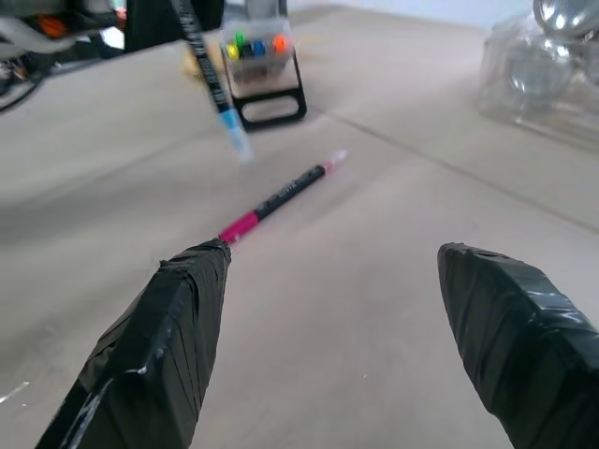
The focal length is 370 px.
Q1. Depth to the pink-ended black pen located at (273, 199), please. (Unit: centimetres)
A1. Estimated at 27.8cm.

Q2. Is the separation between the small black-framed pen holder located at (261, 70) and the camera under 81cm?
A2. Yep

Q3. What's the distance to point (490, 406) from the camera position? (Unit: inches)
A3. 2.9in from the camera.

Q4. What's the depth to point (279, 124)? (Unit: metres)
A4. About 0.384m from the camera.

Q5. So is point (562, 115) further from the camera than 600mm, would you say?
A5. Nope

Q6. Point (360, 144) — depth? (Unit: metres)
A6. It's roughly 0.341m from the lens.

